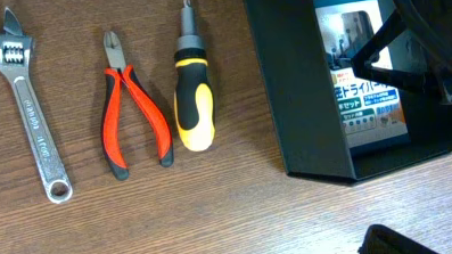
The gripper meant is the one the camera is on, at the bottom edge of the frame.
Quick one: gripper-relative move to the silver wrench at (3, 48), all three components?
Estimate: 12.1 centimeters left, 0.2 centimeters up and 18.4 centimeters forward.
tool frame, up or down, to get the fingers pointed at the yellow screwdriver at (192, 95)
In the gripper's own frame, the vertical direction toward the yellow screwdriver at (192, 95) is down.
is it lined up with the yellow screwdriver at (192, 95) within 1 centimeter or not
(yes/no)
no
